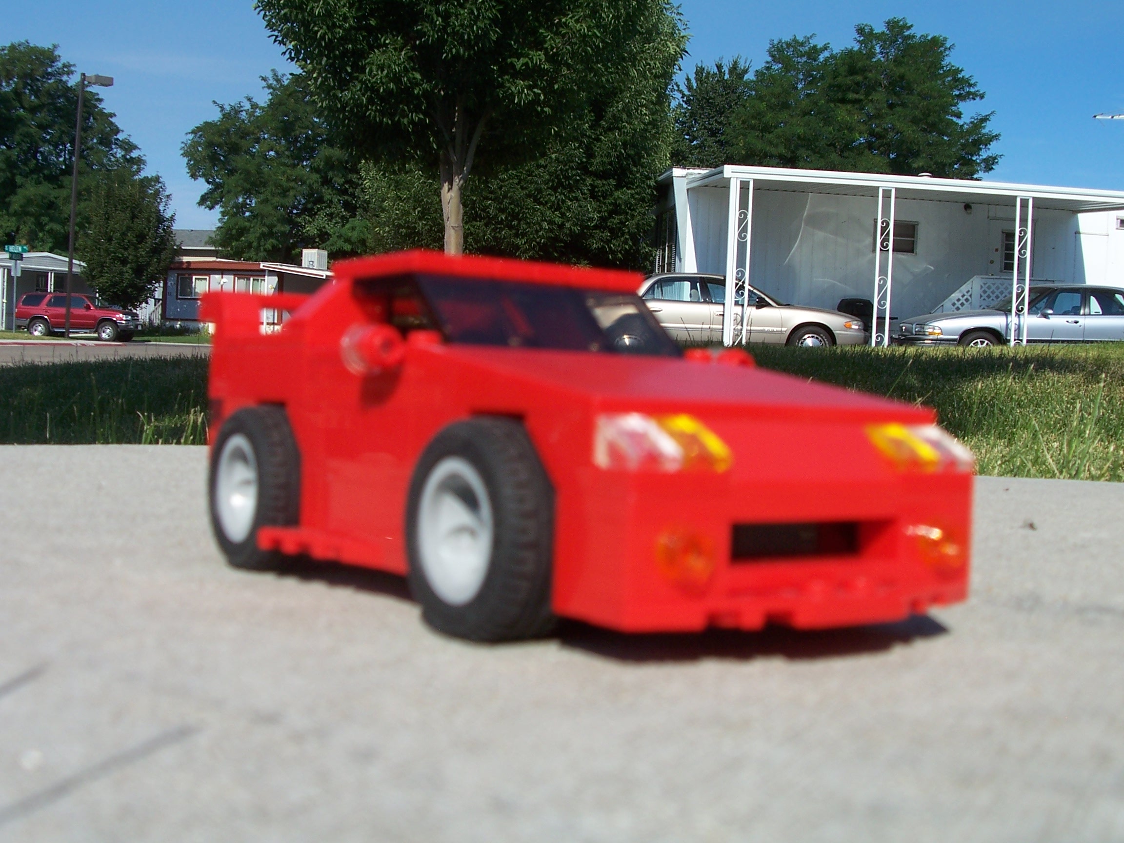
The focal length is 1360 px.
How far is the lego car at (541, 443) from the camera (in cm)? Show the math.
Edge pixels: (206, 443), (967, 448)
Actual size ≈ 13.8 cm
Size in the image = √((967 − 206)² + (448 − 443)²) = 761 px
Distance from the camera = focal length × actual size / size in the image = 1360 × 13.8 / 761 = 24.7 cm
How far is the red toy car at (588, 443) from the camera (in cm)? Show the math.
Edge pixels: (210, 463), (975, 463)
Actual size ≈ 13.9 cm
Size in the image = 975 − 210 = 765 px
Distance from the camera = focal length × actual size / size in the image = 1360 × 13.9 / 765 = 24.7 cm
